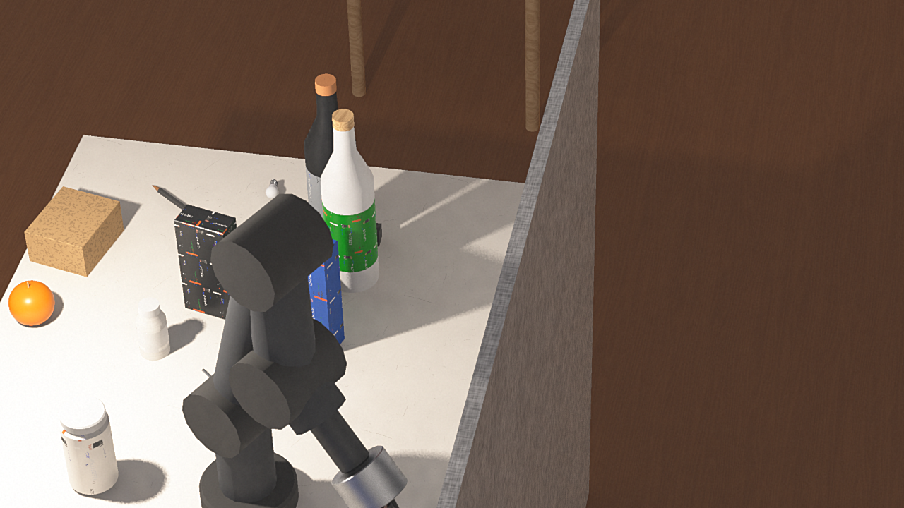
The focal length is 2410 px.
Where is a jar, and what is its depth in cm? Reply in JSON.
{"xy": [87, 445], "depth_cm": 317.4}
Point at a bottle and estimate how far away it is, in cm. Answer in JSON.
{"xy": [350, 207], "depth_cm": 342.7}
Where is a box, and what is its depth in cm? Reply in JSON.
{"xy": [196, 258], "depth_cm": 343.7}
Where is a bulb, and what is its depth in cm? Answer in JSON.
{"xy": [272, 189], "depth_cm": 368.8}
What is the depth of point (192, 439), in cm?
331.8
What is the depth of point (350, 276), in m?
3.514
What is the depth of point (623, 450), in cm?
423.6
